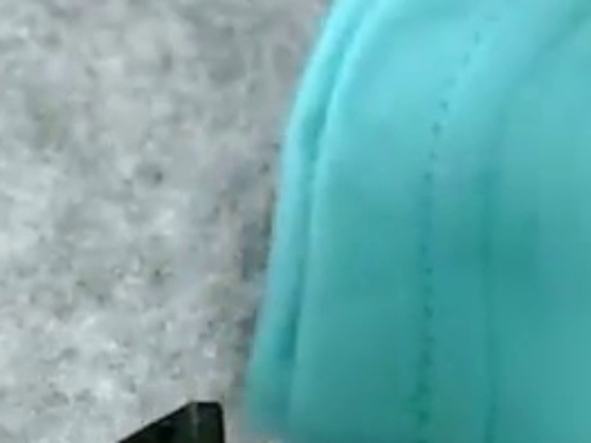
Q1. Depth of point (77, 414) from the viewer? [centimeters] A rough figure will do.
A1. Approximately 15cm

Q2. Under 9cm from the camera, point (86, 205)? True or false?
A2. False

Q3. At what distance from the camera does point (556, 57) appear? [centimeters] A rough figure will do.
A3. Approximately 11cm

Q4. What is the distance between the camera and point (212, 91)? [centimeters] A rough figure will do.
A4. Approximately 13cm

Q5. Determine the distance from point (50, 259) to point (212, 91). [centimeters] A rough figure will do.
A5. Approximately 3cm

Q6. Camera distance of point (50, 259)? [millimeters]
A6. Approximately 139mm

